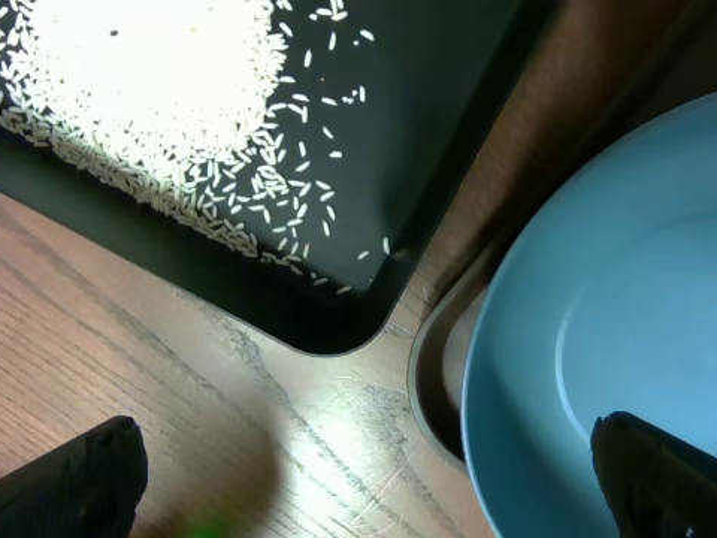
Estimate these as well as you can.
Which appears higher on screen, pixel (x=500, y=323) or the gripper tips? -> In the picture, pixel (x=500, y=323) appears higher than the gripper tips.
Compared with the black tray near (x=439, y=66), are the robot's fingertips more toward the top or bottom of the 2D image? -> The robot's fingertips are closer to the bottom edge than the black tray near (x=439, y=66).
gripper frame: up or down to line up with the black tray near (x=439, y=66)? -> In the gripper's own frame, pointing straight at the black tray near (x=439, y=66) requires the gripper to move up.
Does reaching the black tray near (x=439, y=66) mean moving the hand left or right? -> To line up with the black tray near (x=439, y=66), the gripper must shift right.
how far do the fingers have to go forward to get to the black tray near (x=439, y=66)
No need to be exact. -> The forward offset of the black tray near (x=439, y=66) from the gripper's fingertips along the gripper's axis is 0.13 m.
